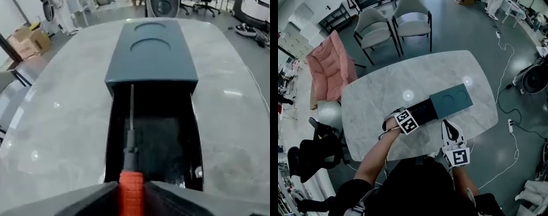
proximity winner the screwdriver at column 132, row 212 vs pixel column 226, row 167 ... The screwdriver at column 132, row 212.
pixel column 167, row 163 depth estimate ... 17.0 cm.
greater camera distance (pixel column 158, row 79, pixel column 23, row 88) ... Pixel column 23, row 88.
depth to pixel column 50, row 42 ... 245.2 cm.
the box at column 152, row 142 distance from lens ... 19.0 cm.
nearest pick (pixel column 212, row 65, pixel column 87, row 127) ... Pixel column 87, row 127.
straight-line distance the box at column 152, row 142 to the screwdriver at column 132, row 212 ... 11.8 cm.
